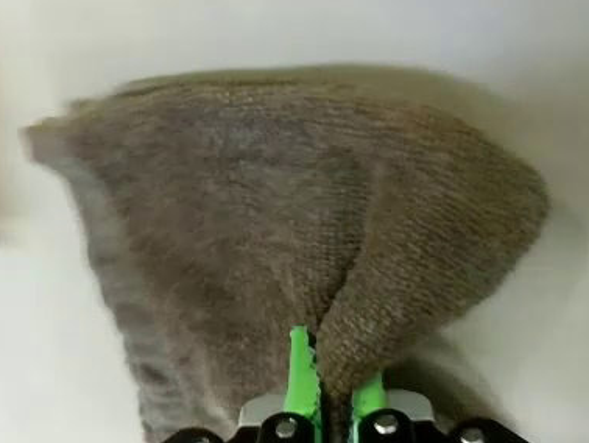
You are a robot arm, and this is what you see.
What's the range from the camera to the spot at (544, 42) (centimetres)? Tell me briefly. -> Roughly 11.9 cm from the viewpoint.
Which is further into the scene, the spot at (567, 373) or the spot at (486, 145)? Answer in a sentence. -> I think the spot at (567, 373).
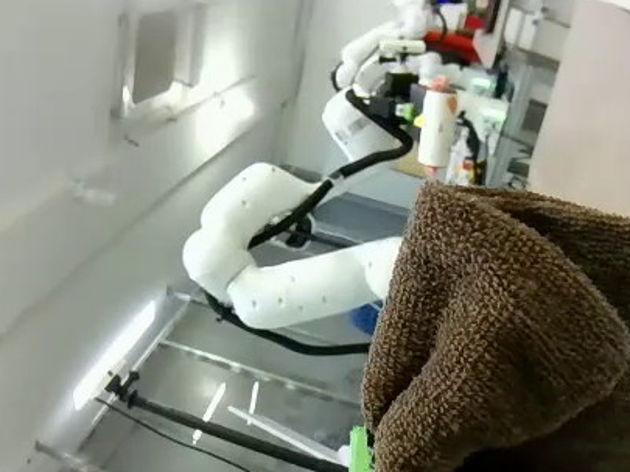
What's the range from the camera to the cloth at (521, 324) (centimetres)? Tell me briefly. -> Roughly 9.6 cm from the viewpoint.
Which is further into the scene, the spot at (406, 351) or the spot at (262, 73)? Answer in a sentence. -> I think the spot at (262, 73).
